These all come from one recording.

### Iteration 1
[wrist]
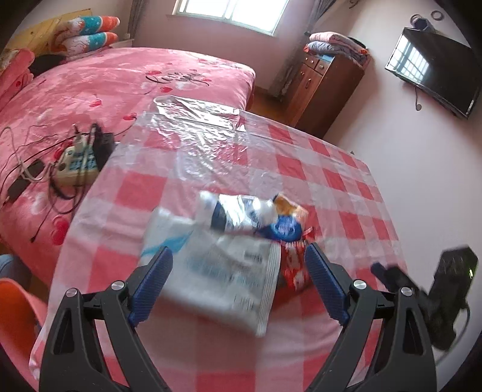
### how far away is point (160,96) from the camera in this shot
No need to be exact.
Roughly 14 inches

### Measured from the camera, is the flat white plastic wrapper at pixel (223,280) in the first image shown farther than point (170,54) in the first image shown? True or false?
False


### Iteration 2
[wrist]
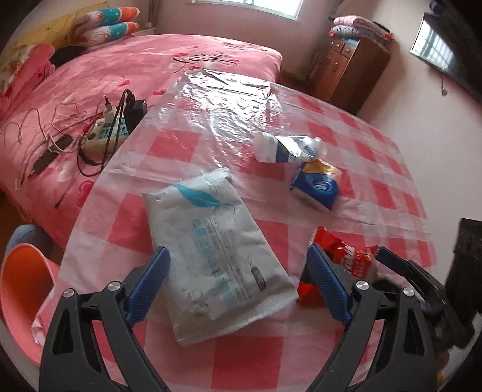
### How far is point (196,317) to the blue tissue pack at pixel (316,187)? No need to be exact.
Roughly 7 inches

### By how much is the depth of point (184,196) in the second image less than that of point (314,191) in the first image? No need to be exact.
7 inches

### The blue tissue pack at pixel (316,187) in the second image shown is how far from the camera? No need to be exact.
Roughly 8 inches

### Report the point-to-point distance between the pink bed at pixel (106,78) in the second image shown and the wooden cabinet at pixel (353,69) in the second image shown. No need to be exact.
Roughly 65 inches

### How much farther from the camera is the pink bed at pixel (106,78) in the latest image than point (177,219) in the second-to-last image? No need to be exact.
13 inches

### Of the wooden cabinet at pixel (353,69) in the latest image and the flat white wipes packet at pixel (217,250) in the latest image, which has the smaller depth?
The flat white wipes packet

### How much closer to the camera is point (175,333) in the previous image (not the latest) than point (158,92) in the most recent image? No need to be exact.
13 inches

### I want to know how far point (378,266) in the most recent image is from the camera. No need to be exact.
Roughly 7 inches

